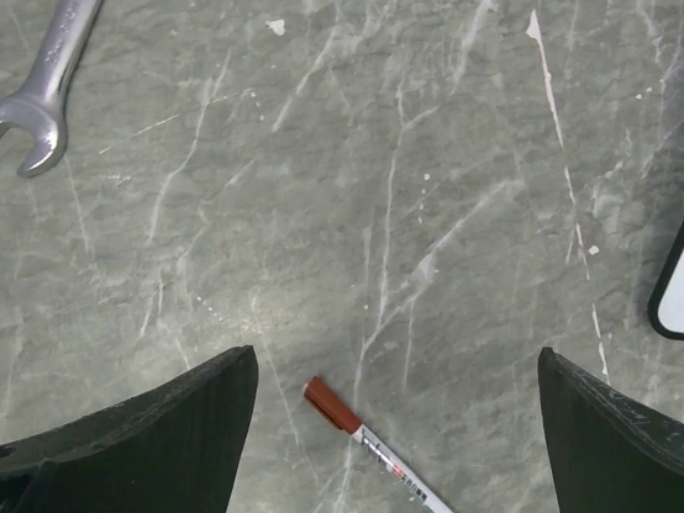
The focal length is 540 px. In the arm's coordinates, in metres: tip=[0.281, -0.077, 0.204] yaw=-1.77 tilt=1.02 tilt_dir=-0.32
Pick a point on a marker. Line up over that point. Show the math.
Marker: at (320, 393)
Spot straight below the gripper: (348, 361)
Error right in the picture ≈ -0.017 m
Error up in the picture ≈ -0.021 m
Picture right, in the arm's axes = (cos(yaw), sin(yaw)) = (cos(-1.77), sin(-1.77)) = (-0.198, -0.980)
Picture up, in the arm's axes = (-sin(yaw), cos(yaw)) = (0.980, -0.198)
Move = error right × picture right + error up × picture up = -0.017 × (-0.198, -0.980) + (-0.021) × (0.980, -0.198) = (-0.017, 0.021) m
Goal = tip + move = (0.281, -0.077) + (-0.017, 0.021) = (0.264, -0.056) m
Distance to move = √((-0.017)² + 0.021²) = 0.027 m
Lined up to begin with (within 0.02 m)? 0.027 ≥ 0.02, so no
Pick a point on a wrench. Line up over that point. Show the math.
Wrench: at (29, 110)
Spot straight below the gripper: (348, 361)
Error right in the picture ≈ -0.192 m
Error up in the picture ≈ 0.143 m
Picture right, in the arm's axes = (cos(yaw), sin(yaw)) = (cos(-1.77), sin(-1.77)) = (-0.198, -0.980)
Picture up, in the arm's axes = (-sin(yaw), cos(yaw)) = (0.980, -0.198)
Move = error right × picture right + error up × picture up = -0.192 × (-0.198, -0.980) + 0.143 × (0.980, -0.198) = (0.178, 0.160) m
Goal = tip + move = (0.281, -0.077) + (0.178, 0.160) = (0.459, 0.083) m
Distance to move = √(0.178² + 0.160²) = 0.239 m
Lined up to begin with (within 0.02 m)? 0.239 ≥ 0.02, so no
